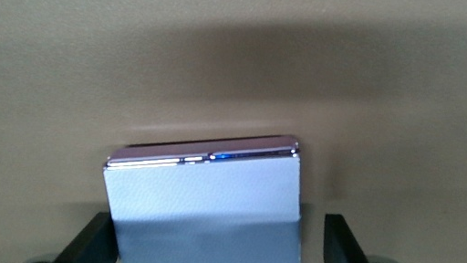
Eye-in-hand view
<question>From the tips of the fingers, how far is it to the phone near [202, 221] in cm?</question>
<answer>2.8</answer>
